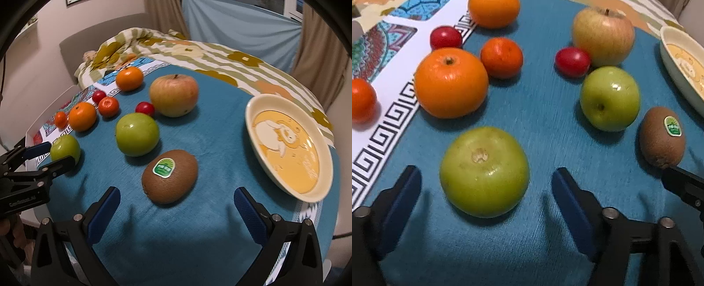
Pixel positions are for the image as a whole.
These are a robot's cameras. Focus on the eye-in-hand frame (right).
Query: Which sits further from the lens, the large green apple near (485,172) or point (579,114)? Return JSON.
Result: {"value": "point (579,114)"}
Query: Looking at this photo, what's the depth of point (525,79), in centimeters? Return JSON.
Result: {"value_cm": 19.8}
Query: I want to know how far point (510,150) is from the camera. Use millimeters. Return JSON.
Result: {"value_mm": 114}
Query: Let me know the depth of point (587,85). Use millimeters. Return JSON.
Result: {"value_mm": 163}
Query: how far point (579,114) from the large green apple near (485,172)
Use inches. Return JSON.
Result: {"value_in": 4.6}
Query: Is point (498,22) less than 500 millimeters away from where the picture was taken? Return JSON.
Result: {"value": true}
